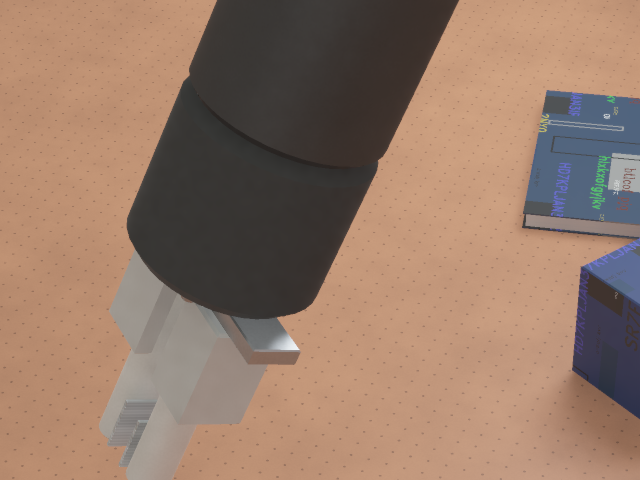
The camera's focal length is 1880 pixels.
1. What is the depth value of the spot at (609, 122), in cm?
approx. 125.6 centimeters
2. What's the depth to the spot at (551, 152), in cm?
approx. 122.6 centimeters
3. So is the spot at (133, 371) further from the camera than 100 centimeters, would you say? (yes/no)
no
